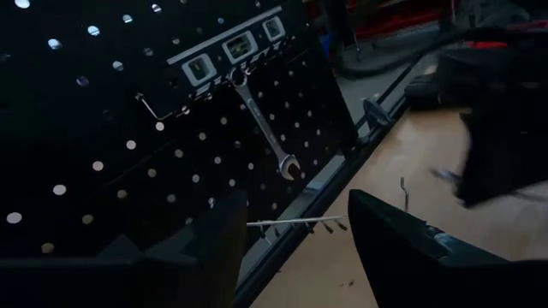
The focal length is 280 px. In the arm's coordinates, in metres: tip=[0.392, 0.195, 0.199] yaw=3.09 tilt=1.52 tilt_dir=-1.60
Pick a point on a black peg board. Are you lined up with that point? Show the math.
Black peg board: at (143, 170)
Going straight down, the gripper lands: below the image
Error right in the image ~ -0.146 m
Error up in the image ~ 0.140 m
Image right, in the arm's axes = (cos(yaw), sin(yaw)) = (cos(3.09), sin(3.09)) = (-0.999, 0.052)
Image up, in the arm's axes = (-sin(yaw), cos(yaw)) = (-0.052, -0.999)
Move = error right * image right + error up * image up = -0.146 * (-0.999, 0.052) + 0.140 * (-0.052, -0.999) = (0.139, -0.147) m
New position = tip + move = (0.392, 0.195) + (0.139, -0.147) = (0.531, 0.048) m
Length of the move = sqrt(0.139**2 + (-0.147)**2) = 0.202 m
Lined up (within 0.02 m)? 0.202 >= 0.02, so no
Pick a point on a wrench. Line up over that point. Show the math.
Wrench: at (286, 159)
Going straight down, the gripper lands: below the image
Error right in the image ~ -0.031 m
Error up in the image ~ 0.248 m
Image right, in the arm's axes = (cos(yaw), sin(yaw)) = (cos(3.09), sin(3.09)) = (-0.999, 0.052)
Image up, in the arm's axes = (-sin(yaw), cos(yaw)) = (-0.052, -0.999)
Move = error right * image right + error up * image up = -0.031 * (-0.999, 0.052) + 0.248 * (-0.052, -0.999) = (0.018, -0.249) m
New position = tip + move = (0.392, 0.195) + (0.018, -0.249) = (0.410, -0.054) m
Length of the move = sqrt(0.018**2 + (-0.249)**2) = 0.250 m
Lined up to begin with (within 0.02 m)? 0.250 >= 0.02, so no
